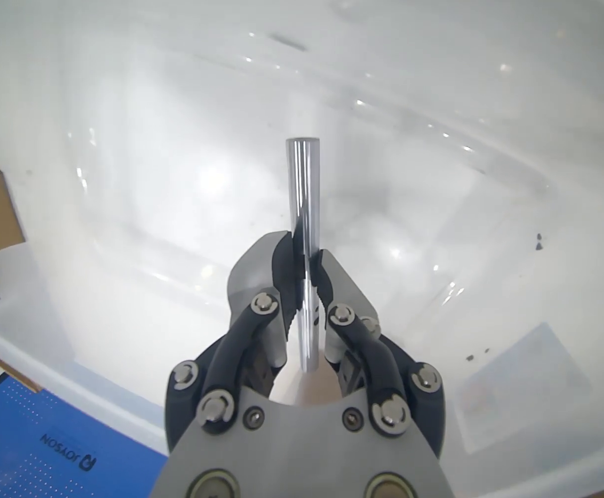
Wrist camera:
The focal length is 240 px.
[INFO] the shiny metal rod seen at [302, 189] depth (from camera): 114 millimetres
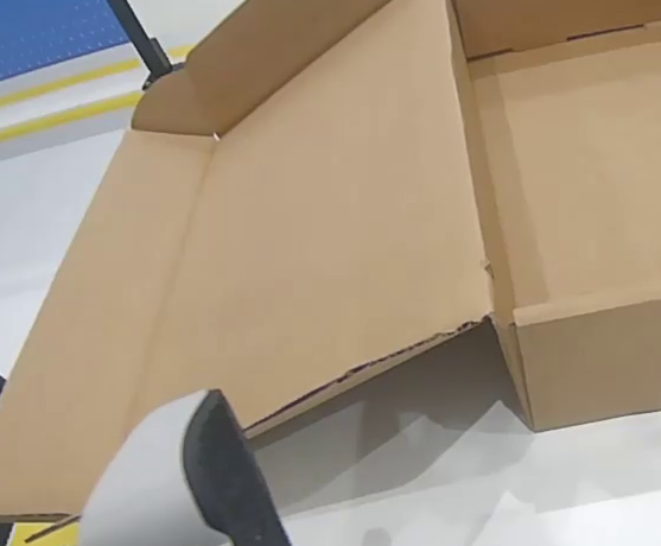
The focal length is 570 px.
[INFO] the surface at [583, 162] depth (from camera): 321 millimetres
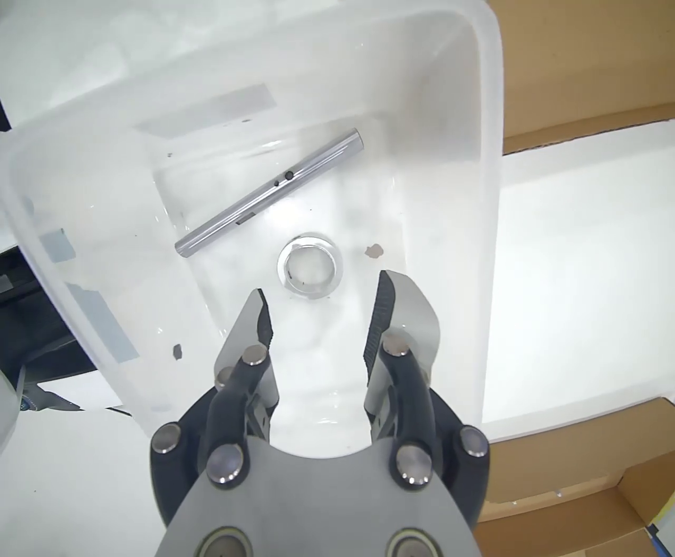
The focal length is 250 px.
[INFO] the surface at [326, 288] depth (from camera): 209 millimetres
